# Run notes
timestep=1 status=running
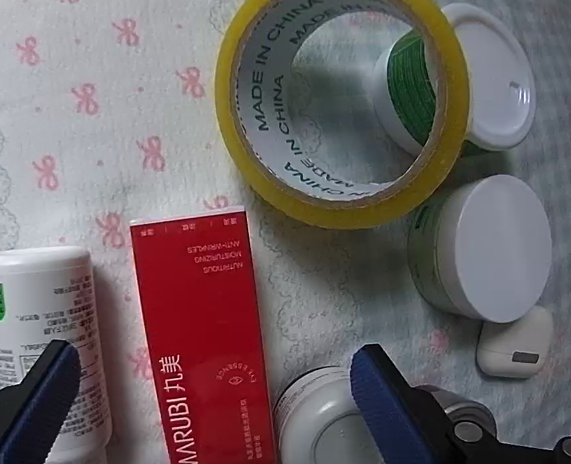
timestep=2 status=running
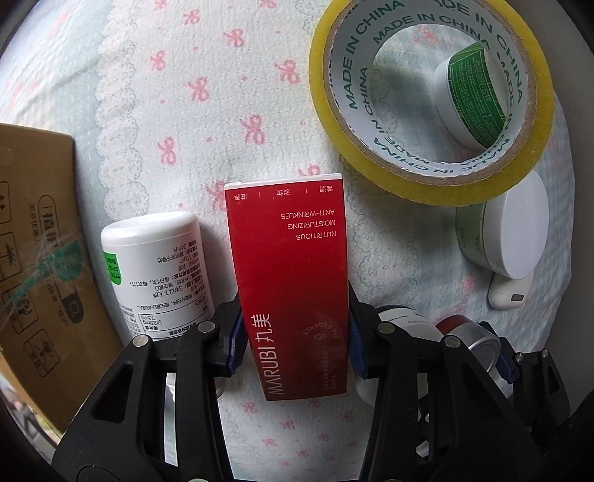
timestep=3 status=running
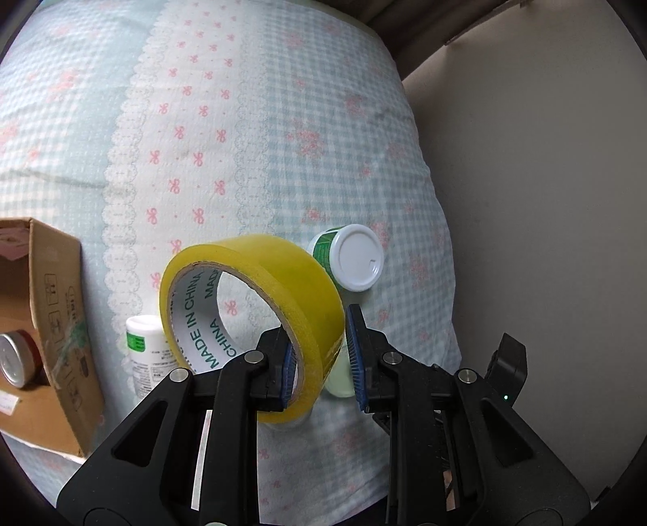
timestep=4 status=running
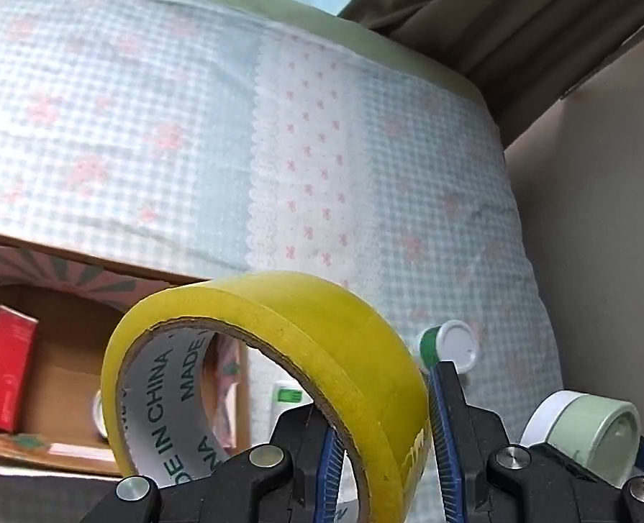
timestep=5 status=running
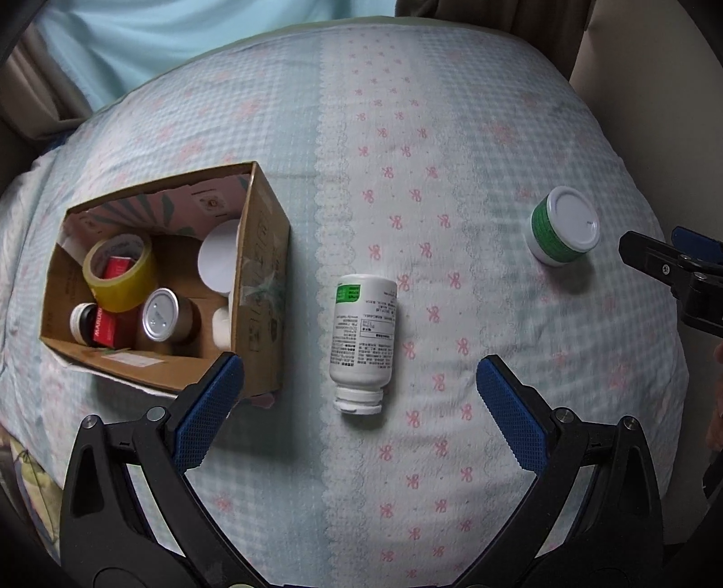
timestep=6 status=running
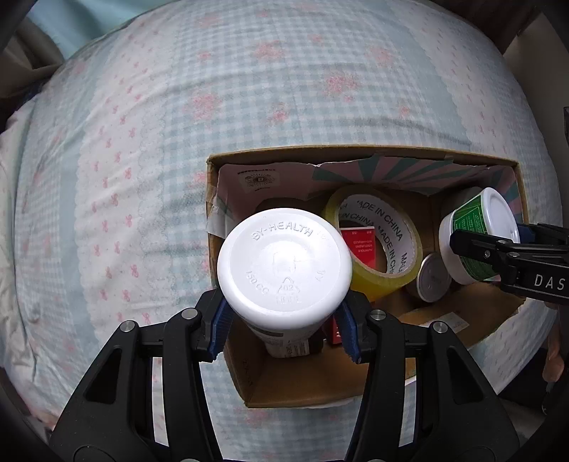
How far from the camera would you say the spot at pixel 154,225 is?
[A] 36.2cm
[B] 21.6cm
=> [B]
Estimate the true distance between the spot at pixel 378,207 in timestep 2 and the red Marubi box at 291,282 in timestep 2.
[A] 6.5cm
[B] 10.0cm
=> [A]
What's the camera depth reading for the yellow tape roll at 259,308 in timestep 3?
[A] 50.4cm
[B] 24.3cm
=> [B]
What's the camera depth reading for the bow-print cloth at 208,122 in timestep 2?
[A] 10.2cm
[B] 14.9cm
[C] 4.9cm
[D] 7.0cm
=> [A]
